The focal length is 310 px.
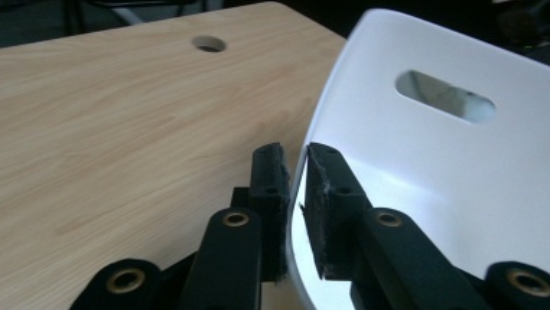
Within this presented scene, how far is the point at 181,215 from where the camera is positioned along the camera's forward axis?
0.243 m

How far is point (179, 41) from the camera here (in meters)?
0.435

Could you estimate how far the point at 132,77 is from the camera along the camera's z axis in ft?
1.156

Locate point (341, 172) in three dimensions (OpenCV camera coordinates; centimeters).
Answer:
(1.9, 0.5, 8.9)

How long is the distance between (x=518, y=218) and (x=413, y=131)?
0.319ft

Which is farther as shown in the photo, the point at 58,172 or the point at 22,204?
the point at 58,172

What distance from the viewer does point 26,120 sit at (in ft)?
0.889

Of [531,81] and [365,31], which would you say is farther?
[365,31]

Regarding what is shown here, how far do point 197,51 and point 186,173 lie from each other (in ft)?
0.726

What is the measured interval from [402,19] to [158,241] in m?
0.256

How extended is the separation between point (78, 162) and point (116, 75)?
134 millimetres

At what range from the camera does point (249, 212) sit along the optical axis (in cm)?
7.4

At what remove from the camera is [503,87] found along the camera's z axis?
23.0 centimetres

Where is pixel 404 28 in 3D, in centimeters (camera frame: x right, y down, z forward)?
(10.5, -10.3, 25.9)

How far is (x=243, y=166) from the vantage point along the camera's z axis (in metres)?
0.296

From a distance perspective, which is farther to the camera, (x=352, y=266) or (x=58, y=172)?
(x=58, y=172)

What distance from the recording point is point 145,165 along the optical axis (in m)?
0.269

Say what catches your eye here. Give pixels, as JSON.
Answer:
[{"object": "thin white wall", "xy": [298, 204]}]
